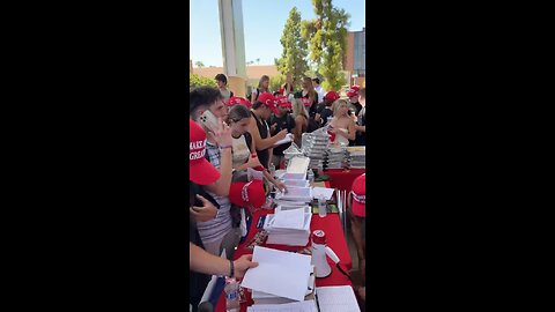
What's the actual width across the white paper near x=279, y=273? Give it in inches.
10 in

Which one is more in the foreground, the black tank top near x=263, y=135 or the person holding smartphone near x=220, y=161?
the person holding smartphone

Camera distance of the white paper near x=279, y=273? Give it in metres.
1.70 m

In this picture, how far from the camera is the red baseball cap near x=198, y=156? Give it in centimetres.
166 cm

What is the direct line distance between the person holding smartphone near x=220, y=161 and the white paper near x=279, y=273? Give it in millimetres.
818 mm

